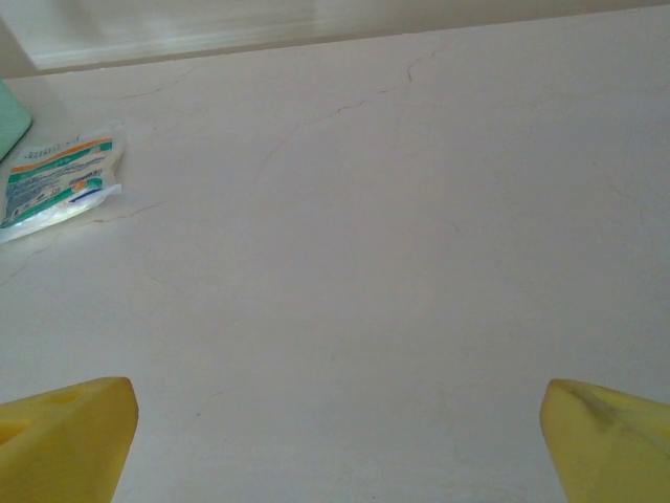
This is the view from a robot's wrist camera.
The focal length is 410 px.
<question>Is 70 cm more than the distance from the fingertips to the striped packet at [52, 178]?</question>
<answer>yep</answer>
